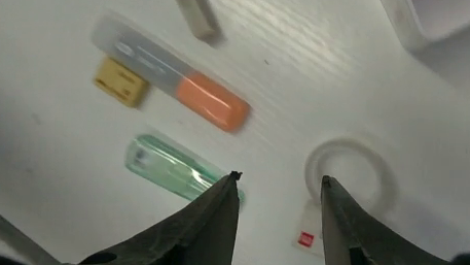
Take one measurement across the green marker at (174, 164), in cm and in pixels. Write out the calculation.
Real span ≈ 3.1 cm
Opposite edges: (162, 188), (184, 146)
Span in pixels = √((184 − 162)² + (188 − 146)²) = 47 px
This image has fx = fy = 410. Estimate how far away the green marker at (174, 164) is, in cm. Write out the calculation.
Depth = focal length × real span ÷ span in pixels = 410 × 3.1 ÷ 47 = 27.0 cm
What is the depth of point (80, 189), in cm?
29.6
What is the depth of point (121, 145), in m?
0.288
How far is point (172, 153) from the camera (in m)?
0.274
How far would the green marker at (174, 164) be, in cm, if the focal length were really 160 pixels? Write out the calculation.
Depth = focal length × real span ÷ span in pixels = 160 × 3.1 ÷ 47 = 10.6 cm
